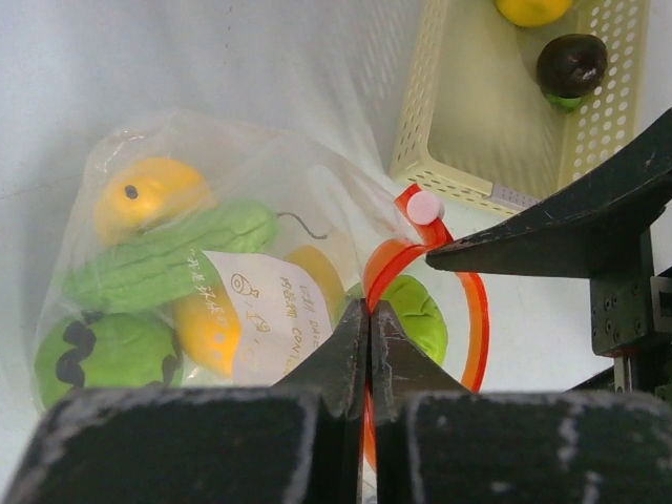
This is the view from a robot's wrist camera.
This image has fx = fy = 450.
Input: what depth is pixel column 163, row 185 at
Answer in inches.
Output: 12in
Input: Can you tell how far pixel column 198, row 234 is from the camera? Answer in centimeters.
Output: 28cm
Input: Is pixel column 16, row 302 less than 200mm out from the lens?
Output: No
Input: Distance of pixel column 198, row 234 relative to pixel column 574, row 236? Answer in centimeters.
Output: 21cm
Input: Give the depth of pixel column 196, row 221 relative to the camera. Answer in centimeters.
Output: 29cm
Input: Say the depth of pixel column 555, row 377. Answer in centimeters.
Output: 44cm
